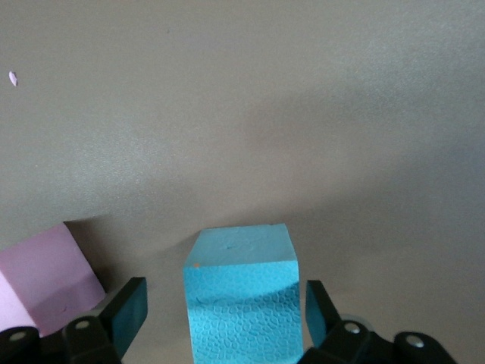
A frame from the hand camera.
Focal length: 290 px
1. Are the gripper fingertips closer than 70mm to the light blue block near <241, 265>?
yes
